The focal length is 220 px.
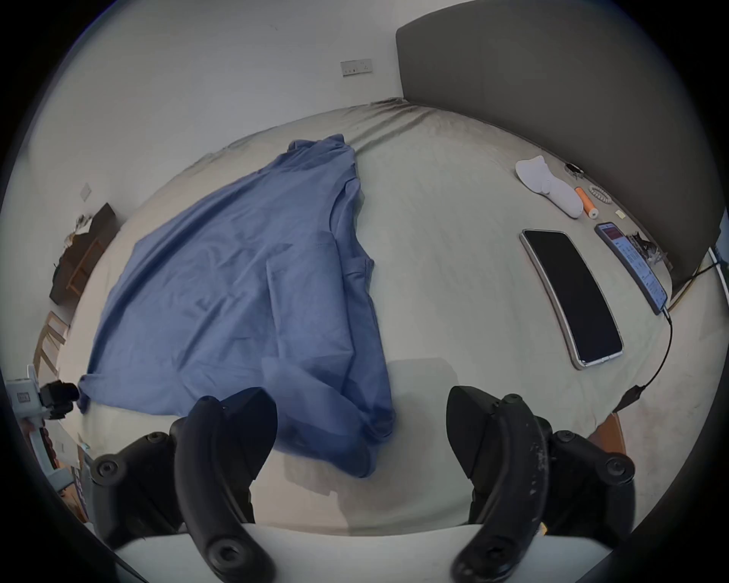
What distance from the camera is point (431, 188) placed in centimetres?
26.4

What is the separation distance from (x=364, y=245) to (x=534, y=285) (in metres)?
0.17

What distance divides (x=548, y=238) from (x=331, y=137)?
440 mm

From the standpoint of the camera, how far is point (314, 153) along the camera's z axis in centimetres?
36.2

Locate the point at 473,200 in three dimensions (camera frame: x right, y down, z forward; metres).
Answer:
(0.140, -0.118, 0.239)

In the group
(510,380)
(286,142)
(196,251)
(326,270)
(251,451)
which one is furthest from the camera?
(286,142)

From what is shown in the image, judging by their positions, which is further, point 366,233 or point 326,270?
point 366,233

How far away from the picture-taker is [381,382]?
0.14 metres

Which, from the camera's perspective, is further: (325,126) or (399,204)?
(325,126)

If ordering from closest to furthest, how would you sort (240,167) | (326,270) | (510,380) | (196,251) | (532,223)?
(510,380) < (326,270) < (532,223) < (196,251) < (240,167)

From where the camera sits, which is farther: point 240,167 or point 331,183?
point 240,167

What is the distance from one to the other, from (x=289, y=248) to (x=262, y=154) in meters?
0.57

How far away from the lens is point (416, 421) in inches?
4.71

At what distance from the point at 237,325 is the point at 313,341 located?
0.231 ft

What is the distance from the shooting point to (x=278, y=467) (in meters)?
0.11

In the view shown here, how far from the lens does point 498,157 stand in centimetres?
31.8

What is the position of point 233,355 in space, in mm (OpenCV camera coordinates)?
(-137, 66, 193)

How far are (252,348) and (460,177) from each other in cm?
35.2

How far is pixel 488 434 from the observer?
7.1 cm

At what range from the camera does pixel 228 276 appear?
0.21 m

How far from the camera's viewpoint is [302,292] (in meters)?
0.17

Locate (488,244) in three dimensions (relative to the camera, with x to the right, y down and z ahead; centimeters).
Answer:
(12.6, -4.8, 19.3)
